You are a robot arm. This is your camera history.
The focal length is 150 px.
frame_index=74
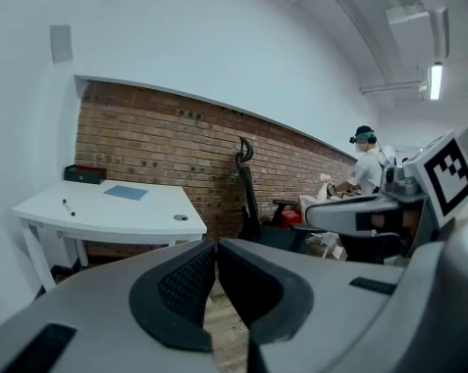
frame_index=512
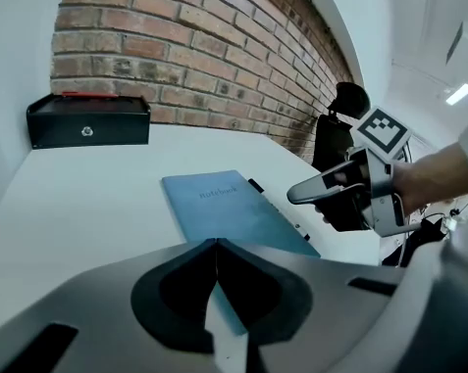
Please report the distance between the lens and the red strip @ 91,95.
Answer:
About 0.209 m
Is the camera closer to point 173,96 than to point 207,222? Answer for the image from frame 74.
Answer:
Yes
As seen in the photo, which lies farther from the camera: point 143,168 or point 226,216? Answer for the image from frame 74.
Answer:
Point 226,216
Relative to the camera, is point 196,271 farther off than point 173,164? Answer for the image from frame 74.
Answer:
No
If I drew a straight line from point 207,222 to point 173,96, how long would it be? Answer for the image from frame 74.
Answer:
About 1.065 m
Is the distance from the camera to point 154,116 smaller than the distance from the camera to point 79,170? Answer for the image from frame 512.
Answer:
No
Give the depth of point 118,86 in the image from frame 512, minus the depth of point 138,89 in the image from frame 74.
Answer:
-0.501 m
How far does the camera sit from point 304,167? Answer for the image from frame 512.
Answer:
About 0.519 m
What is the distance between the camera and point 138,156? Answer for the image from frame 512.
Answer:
About 0.234 m
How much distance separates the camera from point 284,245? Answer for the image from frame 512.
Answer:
About 0.194 m
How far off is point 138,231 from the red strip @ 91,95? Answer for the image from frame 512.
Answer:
About 0.352 m
